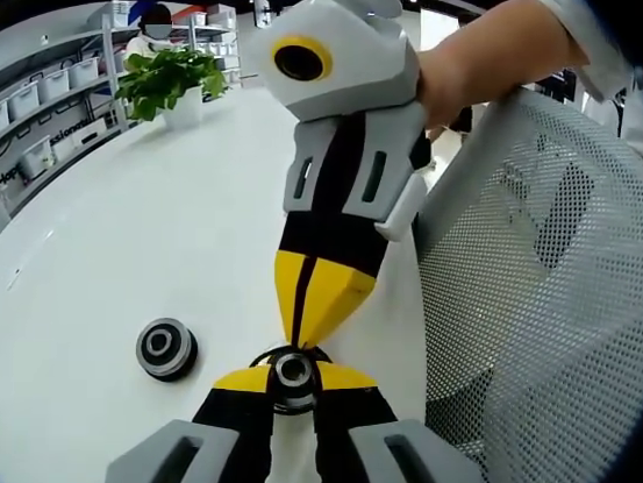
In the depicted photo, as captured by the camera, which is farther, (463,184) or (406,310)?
(463,184)

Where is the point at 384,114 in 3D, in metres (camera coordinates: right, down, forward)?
(0.032, -0.063, 0.108)

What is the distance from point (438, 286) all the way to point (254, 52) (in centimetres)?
22.8

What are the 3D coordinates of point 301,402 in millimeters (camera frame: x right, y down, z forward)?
(-9, 84, 109)

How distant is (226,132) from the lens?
52.2cm

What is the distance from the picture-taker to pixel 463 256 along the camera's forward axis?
0.651 ft

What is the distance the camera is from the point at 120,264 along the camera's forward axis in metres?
0.196

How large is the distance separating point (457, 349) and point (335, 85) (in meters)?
0.194

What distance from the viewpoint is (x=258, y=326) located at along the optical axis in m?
0.158

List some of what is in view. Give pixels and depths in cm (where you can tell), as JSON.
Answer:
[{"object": "thin black rubber ring", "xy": [274, 352]}, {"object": "mesh chair", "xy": [542, 307]}, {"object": "small metal wheel", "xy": [294, 373], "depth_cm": 12.3}, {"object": "dark round wheel", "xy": [166, 347], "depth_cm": 11.8}]

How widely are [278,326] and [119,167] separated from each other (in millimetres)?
600

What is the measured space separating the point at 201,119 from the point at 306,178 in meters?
0.787

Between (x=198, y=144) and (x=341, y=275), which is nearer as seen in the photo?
(x=341, y=275)

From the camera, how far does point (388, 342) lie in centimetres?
15.1

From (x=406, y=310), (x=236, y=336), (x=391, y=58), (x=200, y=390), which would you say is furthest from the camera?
(x=406, y=310)

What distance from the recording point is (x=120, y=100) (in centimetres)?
143.7

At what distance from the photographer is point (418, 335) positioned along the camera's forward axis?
154 mm

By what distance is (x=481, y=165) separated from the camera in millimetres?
193
